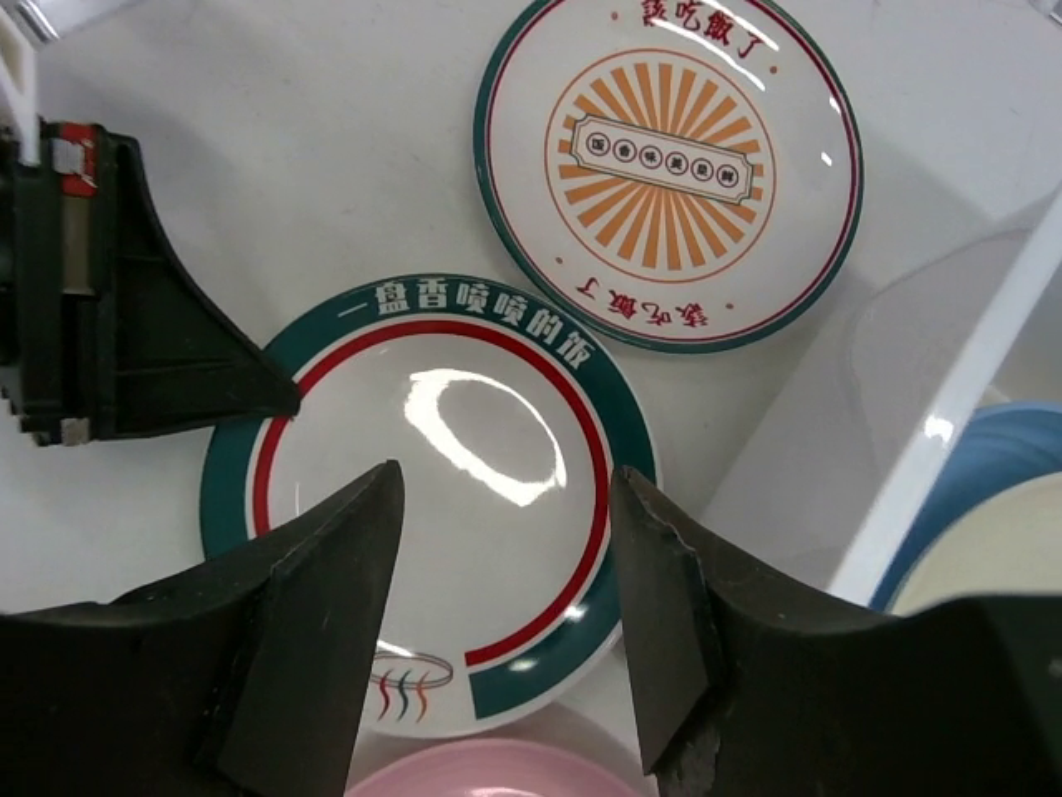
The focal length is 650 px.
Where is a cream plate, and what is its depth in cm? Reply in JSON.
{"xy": [448, 374], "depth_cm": 30.5}
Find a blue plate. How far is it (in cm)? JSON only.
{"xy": [1008, 447], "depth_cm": 24.8}
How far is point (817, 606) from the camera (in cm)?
7.1
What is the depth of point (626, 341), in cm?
30.4
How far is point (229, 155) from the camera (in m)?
0.30
